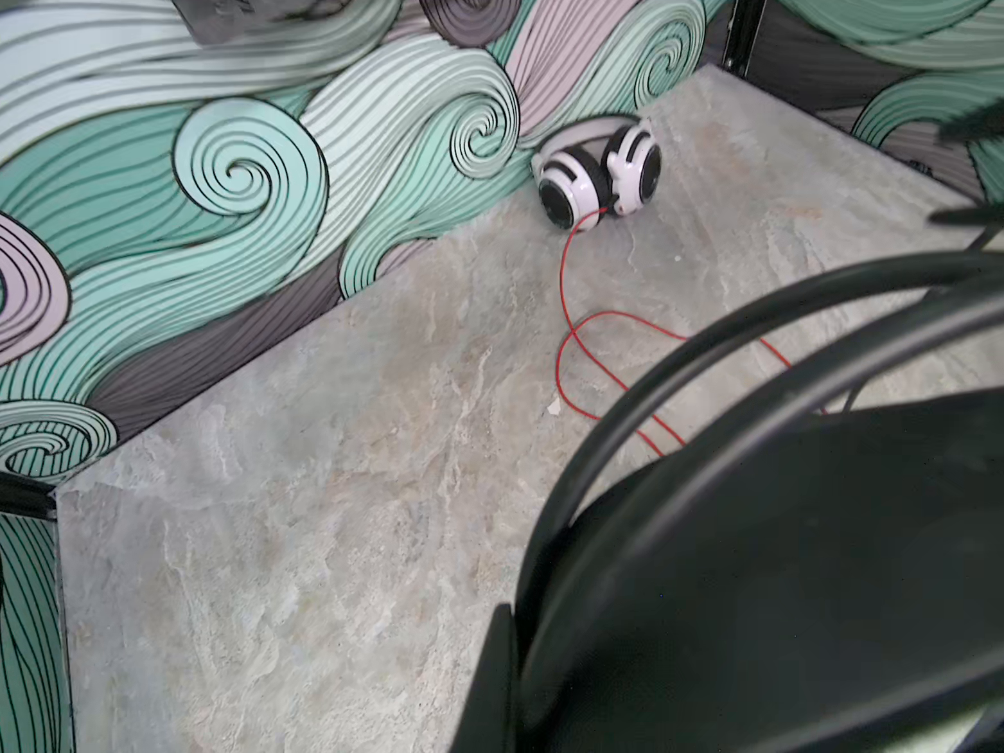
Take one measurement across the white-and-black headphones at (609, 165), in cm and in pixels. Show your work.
True size ≈ 15.6 cm
Opposite edges: (537, 184), (660, 153)
Size in the image = √((660 - 537)² + (184 - 153)²) = 127 px
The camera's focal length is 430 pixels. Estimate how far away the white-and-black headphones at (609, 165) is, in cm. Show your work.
Distance from the camera = focal length · true size / size in the image = 430 · 15.6 / 127 = 52.8 cm
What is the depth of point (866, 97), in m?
0.630
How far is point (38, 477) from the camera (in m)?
0.553
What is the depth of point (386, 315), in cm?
59.0
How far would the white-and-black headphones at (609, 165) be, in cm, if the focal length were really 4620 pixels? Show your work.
Distance from the camera = focal length · true size / size in the image = 4620 · 15.6 / 127 = 567.5 cm
